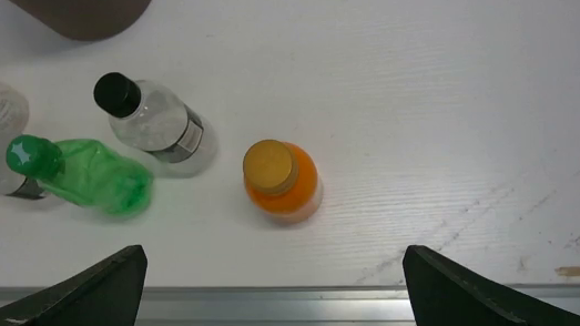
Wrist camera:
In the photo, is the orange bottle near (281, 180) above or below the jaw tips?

above

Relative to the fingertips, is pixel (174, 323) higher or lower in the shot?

lower

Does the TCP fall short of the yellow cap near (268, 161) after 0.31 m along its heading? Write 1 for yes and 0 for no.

0

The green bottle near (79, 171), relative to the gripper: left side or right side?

left

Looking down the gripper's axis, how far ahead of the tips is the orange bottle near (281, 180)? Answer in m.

0.129 m

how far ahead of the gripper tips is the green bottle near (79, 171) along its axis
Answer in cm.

15.8 cm

